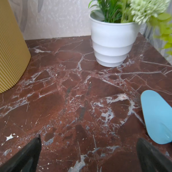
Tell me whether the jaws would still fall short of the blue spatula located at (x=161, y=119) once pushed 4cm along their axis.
yes
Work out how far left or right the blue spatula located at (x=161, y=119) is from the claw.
right 13.9cm
